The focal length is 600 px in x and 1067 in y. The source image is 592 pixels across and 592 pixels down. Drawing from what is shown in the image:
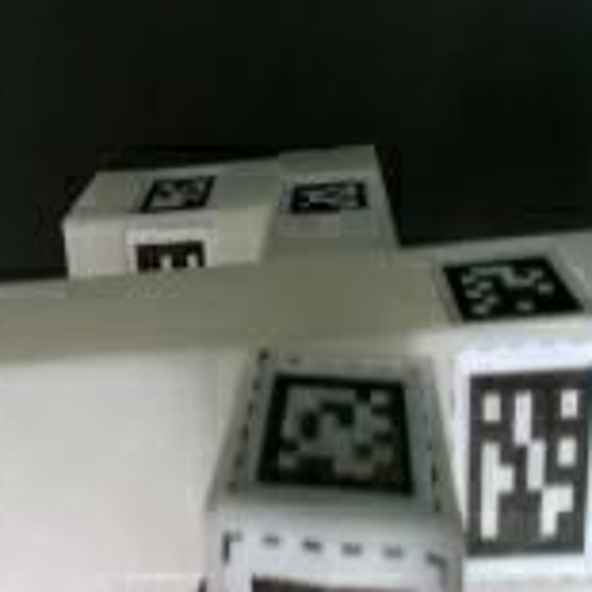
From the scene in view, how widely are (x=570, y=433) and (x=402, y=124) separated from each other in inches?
3.98

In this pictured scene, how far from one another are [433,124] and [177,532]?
12.0 cm

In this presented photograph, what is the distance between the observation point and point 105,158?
199mm

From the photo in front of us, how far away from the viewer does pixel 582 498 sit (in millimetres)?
106

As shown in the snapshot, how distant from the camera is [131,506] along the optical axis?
10.8 centimetres

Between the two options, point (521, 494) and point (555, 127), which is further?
point (555, 127)

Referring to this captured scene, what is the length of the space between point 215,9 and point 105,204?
0.049 meters

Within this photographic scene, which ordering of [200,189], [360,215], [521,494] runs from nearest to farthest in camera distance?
[521,494] → [360,215] → [200,189]

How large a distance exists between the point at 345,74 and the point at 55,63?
0.305 ft

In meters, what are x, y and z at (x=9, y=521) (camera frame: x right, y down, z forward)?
(-0.053, 0.023, 0.110)

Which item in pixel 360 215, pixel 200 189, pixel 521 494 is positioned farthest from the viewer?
pixel 200 189

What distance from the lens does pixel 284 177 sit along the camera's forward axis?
0.181 metres

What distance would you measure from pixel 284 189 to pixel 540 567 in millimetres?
93

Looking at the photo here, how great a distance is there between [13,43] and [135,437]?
122mm

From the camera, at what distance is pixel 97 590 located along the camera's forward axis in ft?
0.365

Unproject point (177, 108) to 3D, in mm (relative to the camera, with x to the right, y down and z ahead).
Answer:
(-38, -34, 195)

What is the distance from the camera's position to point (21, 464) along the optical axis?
4.25 inches

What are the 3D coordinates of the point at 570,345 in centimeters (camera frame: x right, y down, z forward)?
(4.6, 0.5, 10.2)

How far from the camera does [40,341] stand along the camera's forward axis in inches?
4.33

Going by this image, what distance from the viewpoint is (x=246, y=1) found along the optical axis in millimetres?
189

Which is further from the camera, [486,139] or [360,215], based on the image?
[486,139]

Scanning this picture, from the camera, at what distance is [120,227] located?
0.172 m

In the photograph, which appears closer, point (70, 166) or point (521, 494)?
point (521, 494)
